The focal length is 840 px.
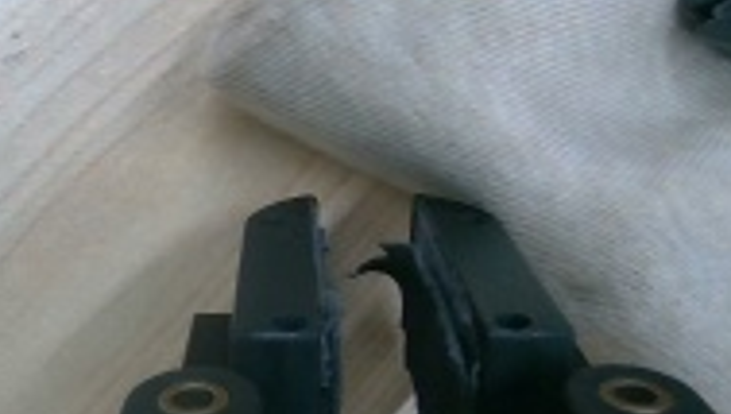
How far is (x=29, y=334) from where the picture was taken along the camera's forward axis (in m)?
0.102

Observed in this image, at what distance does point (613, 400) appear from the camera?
7.2cm

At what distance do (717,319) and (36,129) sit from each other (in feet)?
0.282

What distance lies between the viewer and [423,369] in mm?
88

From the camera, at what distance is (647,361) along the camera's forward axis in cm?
9.2

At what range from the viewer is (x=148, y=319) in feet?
0.346

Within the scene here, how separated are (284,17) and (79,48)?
0.097 ft

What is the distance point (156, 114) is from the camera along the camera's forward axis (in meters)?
0.110

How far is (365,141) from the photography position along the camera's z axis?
94 millimetres

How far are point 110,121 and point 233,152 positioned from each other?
0.054 ft

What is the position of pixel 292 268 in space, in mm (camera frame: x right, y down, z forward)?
(-8, 6, 84)

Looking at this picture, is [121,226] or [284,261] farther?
[121,226]

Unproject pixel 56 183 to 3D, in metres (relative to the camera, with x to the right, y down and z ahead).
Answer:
(-0.040, -0.003, 0.106)

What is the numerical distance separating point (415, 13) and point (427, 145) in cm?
1.7

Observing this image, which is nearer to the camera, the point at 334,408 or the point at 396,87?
the point at 334,408

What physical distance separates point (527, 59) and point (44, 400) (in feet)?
0.236

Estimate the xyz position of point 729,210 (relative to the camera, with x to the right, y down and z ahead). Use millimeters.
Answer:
(43, 1, 104)

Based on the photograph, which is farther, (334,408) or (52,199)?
(52,199)

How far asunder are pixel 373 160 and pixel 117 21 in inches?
1.64

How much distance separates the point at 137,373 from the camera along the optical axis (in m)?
0.104

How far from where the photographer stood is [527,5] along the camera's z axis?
10.3 cm
